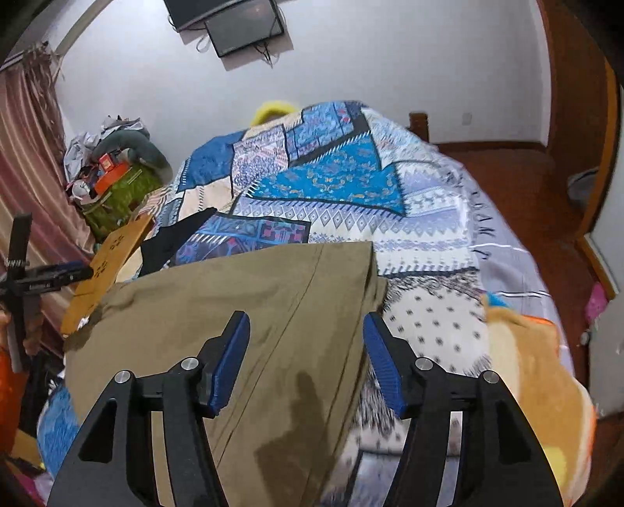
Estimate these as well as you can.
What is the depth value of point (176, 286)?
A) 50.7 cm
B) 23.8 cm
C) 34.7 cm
B)
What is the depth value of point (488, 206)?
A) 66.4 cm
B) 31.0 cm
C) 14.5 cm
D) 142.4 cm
B)
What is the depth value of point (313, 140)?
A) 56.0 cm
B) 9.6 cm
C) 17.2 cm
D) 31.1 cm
A)
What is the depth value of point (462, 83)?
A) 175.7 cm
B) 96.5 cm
B)
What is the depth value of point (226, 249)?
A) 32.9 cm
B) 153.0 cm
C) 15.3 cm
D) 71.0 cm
A)
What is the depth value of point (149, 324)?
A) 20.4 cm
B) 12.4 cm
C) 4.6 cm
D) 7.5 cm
A)
